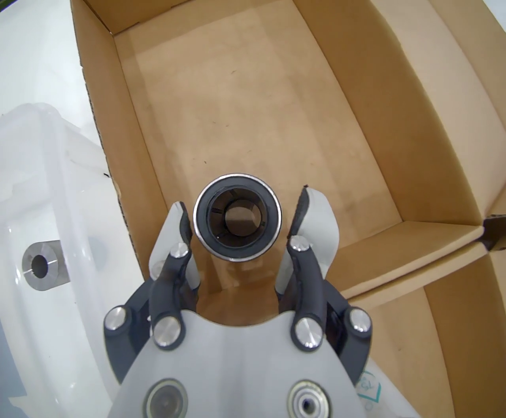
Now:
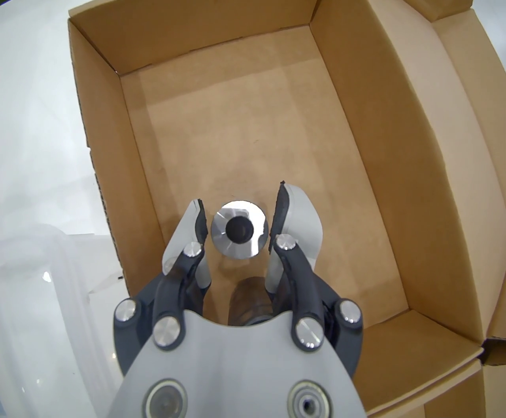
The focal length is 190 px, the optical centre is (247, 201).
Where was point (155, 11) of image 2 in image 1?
out of view
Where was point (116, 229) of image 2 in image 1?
[103, 128]
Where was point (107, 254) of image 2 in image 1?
[106, 186]
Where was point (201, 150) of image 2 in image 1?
[183, 86]
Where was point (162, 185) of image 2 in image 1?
[151, 120]
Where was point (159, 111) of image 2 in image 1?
[146, 59]
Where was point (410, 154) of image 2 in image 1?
[371, 49]
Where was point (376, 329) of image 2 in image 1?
[366, 242]
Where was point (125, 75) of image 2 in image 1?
[118, 34]
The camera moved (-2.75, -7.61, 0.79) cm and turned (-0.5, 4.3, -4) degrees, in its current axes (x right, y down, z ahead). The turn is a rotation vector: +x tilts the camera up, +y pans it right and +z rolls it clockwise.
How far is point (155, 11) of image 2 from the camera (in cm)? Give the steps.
Match in image 1: out of view, so can't triangulate
Depth by eye ≈ 13.3 cm
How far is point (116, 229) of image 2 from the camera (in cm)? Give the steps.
Match in image 1: (103, 128)
Lens distortion: too large to triangulate
Depth by eye ≈ 11.1 cm
